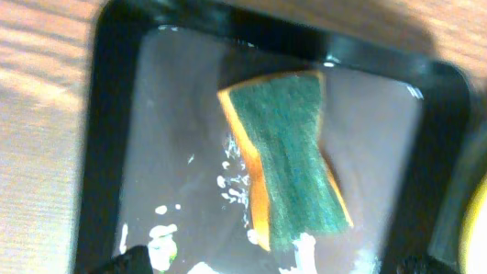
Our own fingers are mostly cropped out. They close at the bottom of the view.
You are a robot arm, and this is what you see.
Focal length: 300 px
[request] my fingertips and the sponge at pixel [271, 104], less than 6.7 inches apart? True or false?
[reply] true
